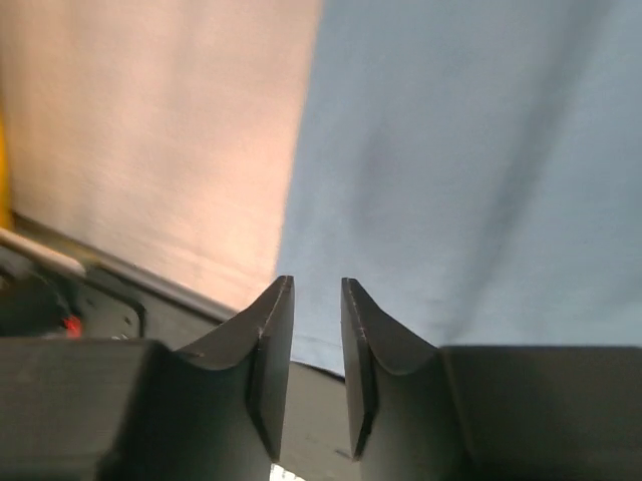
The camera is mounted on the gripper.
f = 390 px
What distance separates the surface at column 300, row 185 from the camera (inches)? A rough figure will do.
Estimated at 9 inches.
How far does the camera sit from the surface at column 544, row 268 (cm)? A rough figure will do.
It's roughly 21 centimetres from the lens.
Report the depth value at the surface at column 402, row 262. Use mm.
It's 232 millimetres away.
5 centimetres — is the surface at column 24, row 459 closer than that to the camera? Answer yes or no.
yes
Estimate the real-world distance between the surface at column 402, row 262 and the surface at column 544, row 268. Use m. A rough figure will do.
About 0.07 metres, straight-line.
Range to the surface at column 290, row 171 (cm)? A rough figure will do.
Around 24 centimetres.
